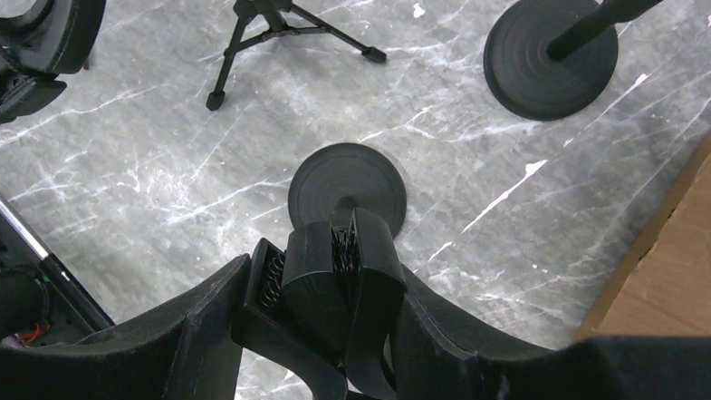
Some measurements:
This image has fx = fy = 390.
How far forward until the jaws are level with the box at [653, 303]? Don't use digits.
four centimetres
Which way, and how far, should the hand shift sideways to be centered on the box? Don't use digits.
right: twenty-two centimetres
